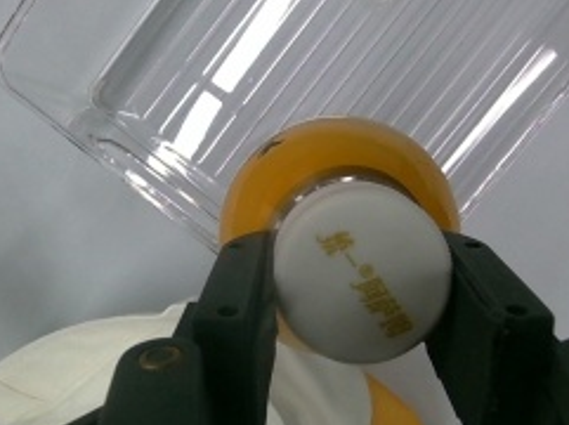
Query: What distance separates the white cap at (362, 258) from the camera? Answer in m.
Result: 0.088
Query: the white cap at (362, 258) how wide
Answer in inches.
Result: 1.2
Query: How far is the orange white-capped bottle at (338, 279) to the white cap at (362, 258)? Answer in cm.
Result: 0.5
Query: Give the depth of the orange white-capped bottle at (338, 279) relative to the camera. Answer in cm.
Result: 8.9
